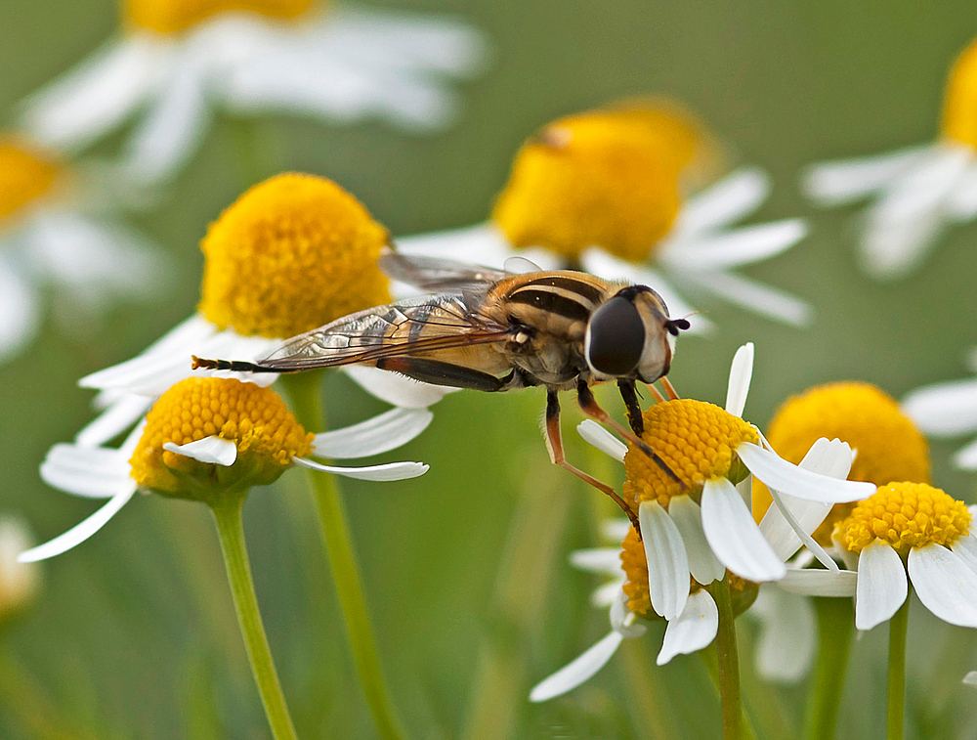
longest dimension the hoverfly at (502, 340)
1.3 cm
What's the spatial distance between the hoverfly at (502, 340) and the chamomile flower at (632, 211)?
1.4 cm
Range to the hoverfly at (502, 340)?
5.0 cm
